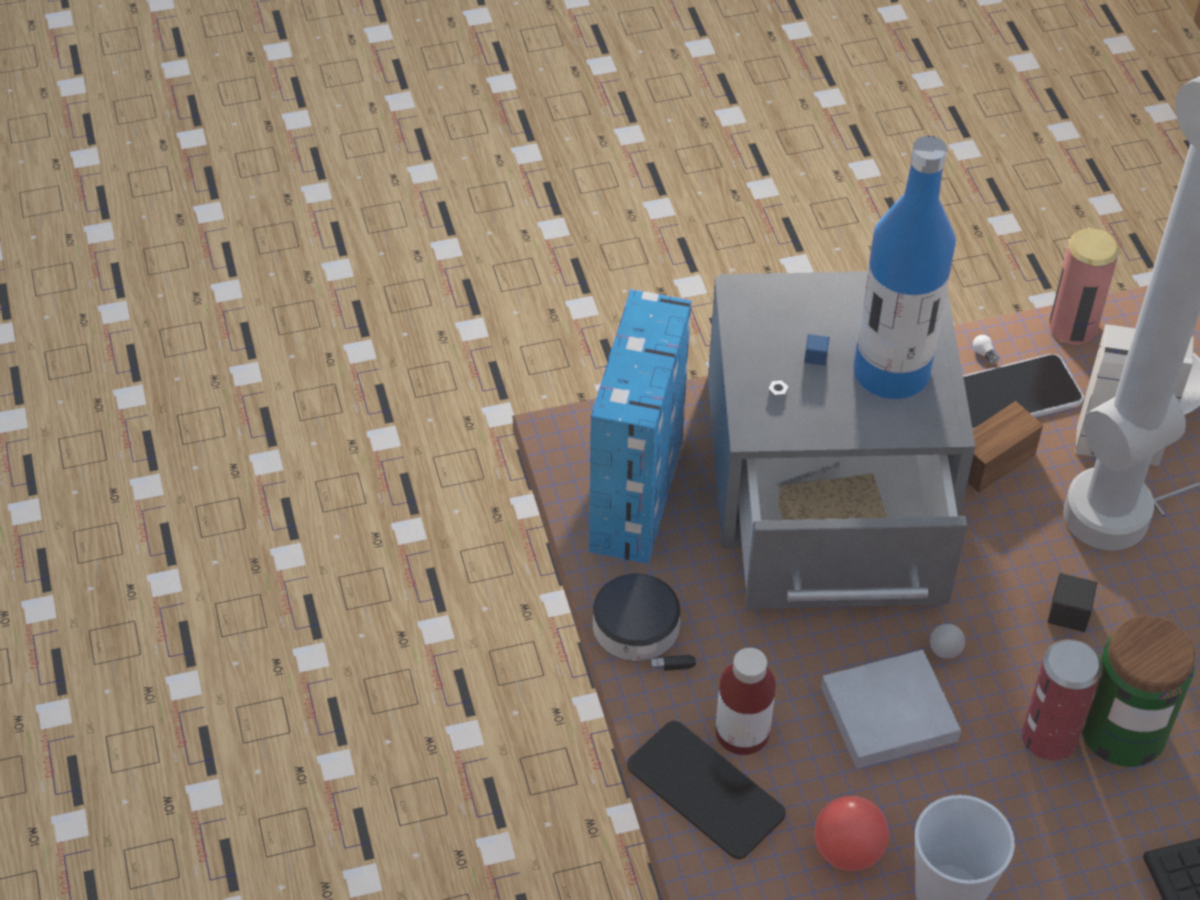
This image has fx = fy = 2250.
Operator: camera to the box at x=890, y=709 distance pls
(1) 0.73 m
(2) 1.25 m
(3) 2.13 m
(4) 0.43 m
Robot: (3)
Operator: what is distance of the ball at x=947, y=641 to the camera
(1) 1.29 m
(2) 2.17 m
Robot: (2)
Operator: what depth is the block at x=1003, y=445 at
(1) 2.29 m
(2) 4.66 m
Robot: (1)
Operator: Nearer to camera: point x=1062, y=721, or point x=40, y=775?
(1) point x=1062, y=721
(2) point x=40, y=775
Robot: (1)
Operator: Need depth of point x=1164, y=860 from the camera.
(1) 0.63 m
(2) 2.04 m
(3) 1.13 m
(4) 3.66 m
Robot: (2)
Operator: How long would a straight line from the box at x=890, y=709 to the ball at x=947, y=641 be?
(1) 0.05 m
(2) 0.03 m
(3) 0.09 m
(4) 0.02 m
Robot: (3)
